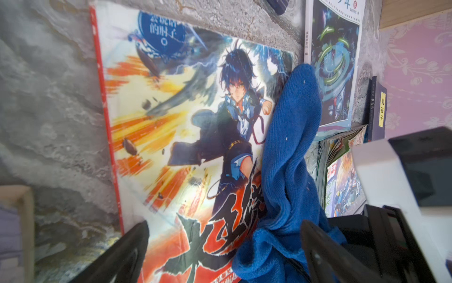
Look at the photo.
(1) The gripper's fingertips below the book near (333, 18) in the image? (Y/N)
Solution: Y
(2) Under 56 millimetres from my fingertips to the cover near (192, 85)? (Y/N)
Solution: N
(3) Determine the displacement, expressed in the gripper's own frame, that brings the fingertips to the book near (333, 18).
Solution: right: 162 millimetres, up: 131 millimetres, forward: 222 millimetres
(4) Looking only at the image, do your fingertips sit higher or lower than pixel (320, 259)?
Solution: higher
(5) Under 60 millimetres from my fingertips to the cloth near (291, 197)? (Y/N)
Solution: N
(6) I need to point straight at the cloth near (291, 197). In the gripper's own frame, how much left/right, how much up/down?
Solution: right: 62 millimetres, down: 23 millimetres
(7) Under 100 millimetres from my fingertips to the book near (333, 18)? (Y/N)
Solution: N
